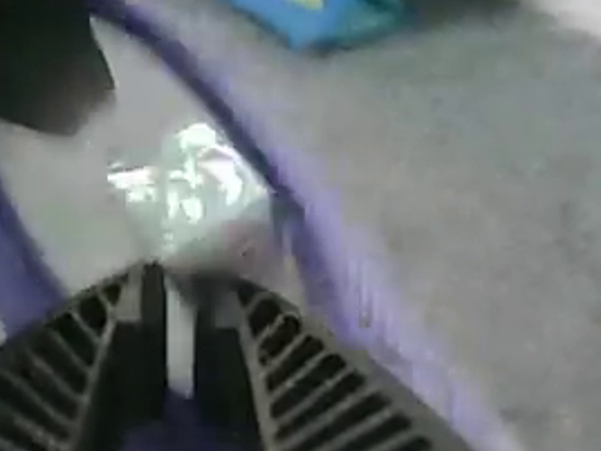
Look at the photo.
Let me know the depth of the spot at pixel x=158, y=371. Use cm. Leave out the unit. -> 11.3
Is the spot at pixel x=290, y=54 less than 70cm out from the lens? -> yes
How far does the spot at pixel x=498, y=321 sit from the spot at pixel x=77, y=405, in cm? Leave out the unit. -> 28.7
